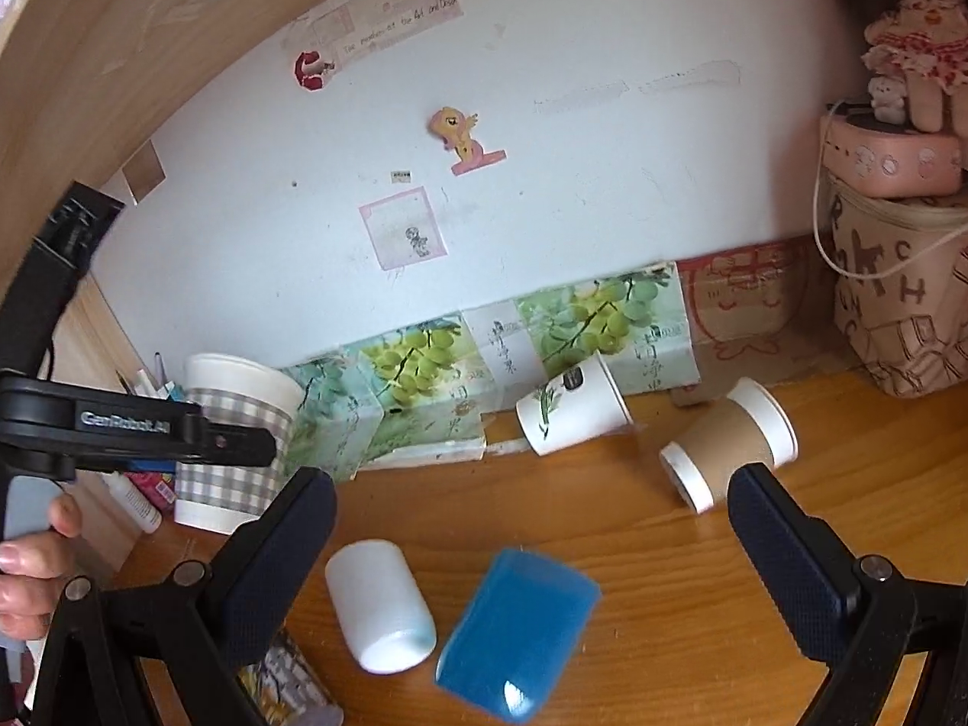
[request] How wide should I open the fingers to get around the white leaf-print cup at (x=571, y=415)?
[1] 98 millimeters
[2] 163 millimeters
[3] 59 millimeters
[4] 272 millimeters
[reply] [3]
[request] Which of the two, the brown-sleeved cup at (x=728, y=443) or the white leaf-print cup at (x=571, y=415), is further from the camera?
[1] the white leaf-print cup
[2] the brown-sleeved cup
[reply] [1]
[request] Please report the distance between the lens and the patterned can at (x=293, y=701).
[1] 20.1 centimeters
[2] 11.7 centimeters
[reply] [1]
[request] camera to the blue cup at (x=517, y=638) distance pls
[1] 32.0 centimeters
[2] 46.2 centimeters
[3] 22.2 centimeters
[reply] [3]
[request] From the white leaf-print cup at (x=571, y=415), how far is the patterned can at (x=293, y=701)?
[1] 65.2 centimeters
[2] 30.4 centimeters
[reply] [2]
